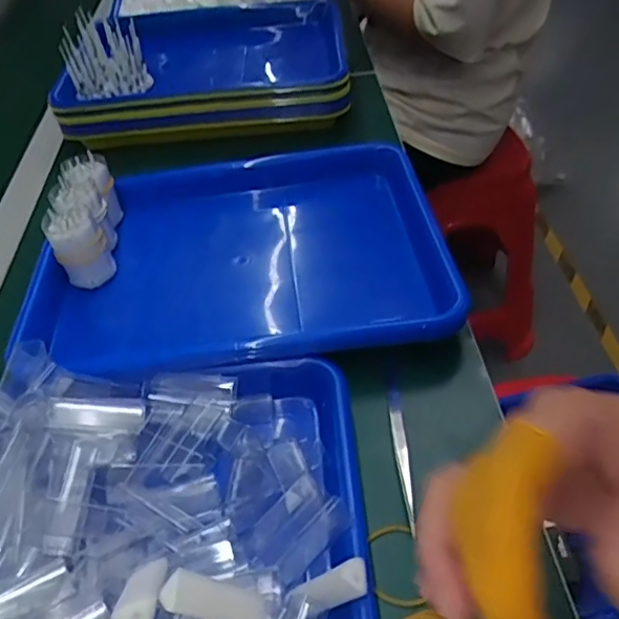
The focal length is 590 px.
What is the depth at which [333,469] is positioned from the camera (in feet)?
1.20

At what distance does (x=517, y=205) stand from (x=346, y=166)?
2.372ft

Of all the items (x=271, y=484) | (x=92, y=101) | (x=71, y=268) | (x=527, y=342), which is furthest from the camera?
(x=527, y=342)

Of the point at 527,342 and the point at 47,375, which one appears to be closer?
the point at 47,375

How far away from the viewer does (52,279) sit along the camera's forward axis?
0.49 metres

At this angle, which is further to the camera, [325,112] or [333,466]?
[325,112]

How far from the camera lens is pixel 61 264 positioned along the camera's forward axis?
19.44 inches

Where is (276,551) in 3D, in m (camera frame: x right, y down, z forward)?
(-0.018, 0.135, 0.332)

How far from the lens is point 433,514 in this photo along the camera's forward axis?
0.22 meters

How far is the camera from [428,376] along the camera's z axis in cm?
43.8

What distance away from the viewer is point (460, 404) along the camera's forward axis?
1.381 feet

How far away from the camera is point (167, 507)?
0.34 m

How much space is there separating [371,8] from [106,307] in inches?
27.94

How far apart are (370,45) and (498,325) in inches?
26.62

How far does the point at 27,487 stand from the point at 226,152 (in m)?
0.51

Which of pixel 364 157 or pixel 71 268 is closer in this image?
pixel 71 268

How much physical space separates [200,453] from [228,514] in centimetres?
4.7

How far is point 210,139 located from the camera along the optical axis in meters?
0.72

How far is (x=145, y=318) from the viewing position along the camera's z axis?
22.31 inches

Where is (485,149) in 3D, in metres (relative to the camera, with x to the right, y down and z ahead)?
(0.317, -0.289, 1.074)

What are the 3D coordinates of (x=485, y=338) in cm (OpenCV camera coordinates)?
(40.0, 6.6, 135.3)

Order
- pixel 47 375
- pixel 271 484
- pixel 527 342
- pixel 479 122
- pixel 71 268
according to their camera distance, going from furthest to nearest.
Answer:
pixel 527 342
pixel 479 122
pixel 71 268
pixel 47 375
pixel 271 484

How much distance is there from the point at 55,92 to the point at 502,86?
738mm
